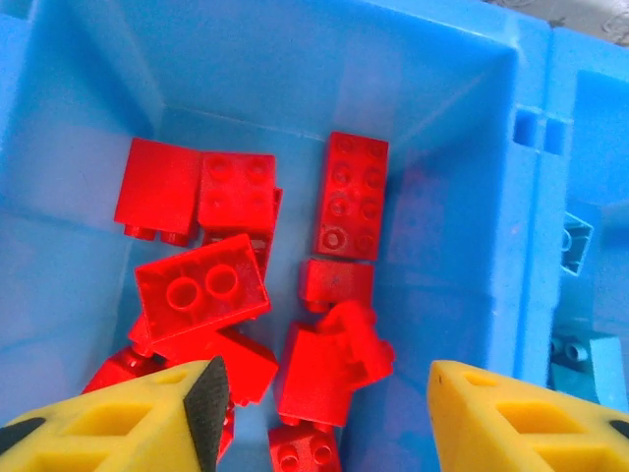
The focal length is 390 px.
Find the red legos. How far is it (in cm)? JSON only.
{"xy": [351, 195], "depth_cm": 19.4}
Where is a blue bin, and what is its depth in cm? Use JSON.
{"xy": [462, 59], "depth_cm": 12.6}
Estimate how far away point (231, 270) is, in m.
0.15
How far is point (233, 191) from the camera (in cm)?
16.6
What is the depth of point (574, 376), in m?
0.21
